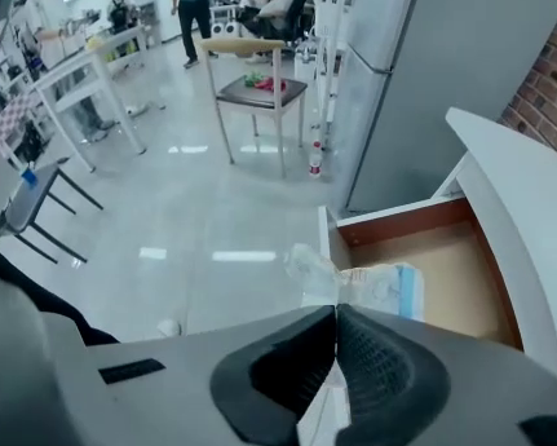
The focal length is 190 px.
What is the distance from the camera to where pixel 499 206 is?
14.2 cm

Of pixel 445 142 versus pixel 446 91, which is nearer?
pixel 446 91

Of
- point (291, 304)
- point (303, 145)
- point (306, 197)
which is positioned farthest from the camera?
point (303, 145)

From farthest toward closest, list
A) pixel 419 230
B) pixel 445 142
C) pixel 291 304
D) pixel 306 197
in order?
pixel 306 197, pixel 291 304, pixel 445 142, pixel 419 230

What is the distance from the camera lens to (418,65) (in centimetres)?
35.4

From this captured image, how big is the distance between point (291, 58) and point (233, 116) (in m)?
1.886

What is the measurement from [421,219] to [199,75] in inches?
121.76

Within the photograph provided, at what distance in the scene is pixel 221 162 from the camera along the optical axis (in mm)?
1347

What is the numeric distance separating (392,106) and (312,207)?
2.317 ft

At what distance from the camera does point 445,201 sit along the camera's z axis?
10.38 inches

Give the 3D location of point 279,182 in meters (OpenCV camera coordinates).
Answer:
(0.003, -0.248, 1.220)

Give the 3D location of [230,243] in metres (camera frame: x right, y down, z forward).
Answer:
(-0.247, 0.106, 1.041)

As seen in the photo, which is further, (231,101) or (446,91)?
(231,101)

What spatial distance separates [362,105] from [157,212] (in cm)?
123.5

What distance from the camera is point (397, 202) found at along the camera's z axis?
963mm

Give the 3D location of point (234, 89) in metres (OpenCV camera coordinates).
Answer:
(-0.276, -0.713, 0.964)

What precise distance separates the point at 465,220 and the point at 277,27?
3240 millimetres

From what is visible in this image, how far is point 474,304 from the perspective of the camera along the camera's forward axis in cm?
25.0

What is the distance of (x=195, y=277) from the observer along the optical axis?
964mm

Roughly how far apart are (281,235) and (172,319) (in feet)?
2.174

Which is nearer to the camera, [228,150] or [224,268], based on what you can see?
[224,268]

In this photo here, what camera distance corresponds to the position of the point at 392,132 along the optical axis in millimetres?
574

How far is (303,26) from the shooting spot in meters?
2.156
